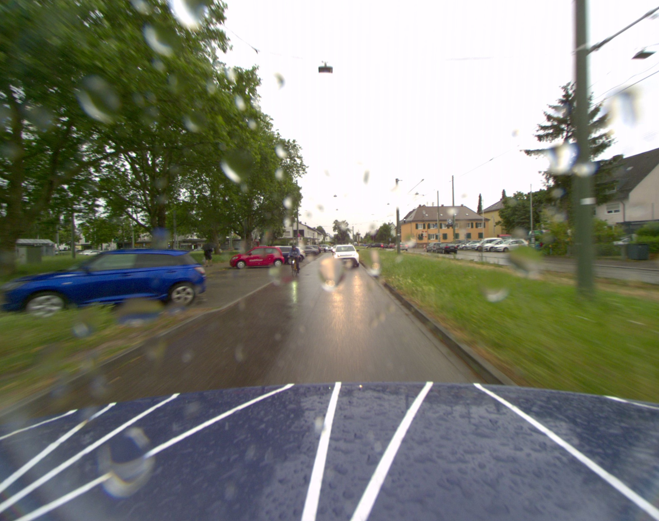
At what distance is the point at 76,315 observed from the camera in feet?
19.9

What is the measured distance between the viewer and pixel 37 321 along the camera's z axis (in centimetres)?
566

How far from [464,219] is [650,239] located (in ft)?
175

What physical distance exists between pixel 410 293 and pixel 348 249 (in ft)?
42.8

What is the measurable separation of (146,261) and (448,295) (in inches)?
296

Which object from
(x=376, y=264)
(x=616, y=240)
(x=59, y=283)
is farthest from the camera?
(x=616, y=240)

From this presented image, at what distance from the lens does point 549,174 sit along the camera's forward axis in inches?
914

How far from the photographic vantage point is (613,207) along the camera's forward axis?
3653 centimetres

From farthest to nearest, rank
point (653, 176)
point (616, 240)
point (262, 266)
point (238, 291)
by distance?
point (653, 176) → point (616, 240) → point (262, 266) → point (238, 291)

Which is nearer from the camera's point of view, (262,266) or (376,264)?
(376,264)

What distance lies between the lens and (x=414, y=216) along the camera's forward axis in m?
68.5

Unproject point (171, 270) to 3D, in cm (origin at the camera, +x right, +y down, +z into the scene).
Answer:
(-398, 22, 702)

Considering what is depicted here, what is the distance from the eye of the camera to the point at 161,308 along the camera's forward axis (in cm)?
758

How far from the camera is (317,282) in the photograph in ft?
39.8

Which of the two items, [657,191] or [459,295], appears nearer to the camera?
[459,295]

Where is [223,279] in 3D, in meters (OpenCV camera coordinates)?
(-5.09, 0.91, 13.30)

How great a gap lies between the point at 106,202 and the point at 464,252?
40.1 m

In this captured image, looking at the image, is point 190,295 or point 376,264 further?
point 376,264

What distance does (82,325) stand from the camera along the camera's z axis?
5090 mm

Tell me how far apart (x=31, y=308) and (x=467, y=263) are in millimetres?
20062

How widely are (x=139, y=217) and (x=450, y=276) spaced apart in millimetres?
29140

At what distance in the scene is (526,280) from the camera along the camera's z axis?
8.87 m

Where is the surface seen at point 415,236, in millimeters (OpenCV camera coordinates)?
(21875, -6217, 67305)
